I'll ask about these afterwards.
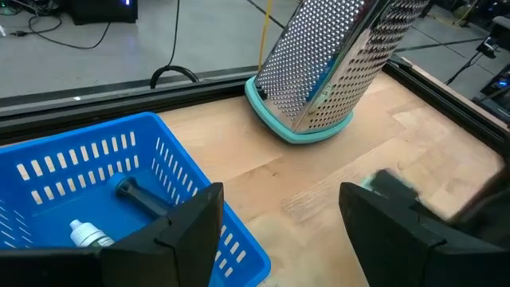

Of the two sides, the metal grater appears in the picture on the right.
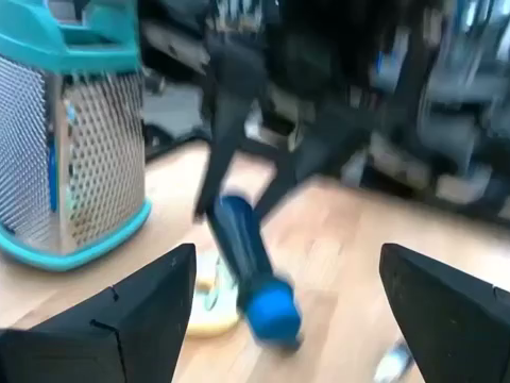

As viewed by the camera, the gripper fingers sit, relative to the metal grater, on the right.
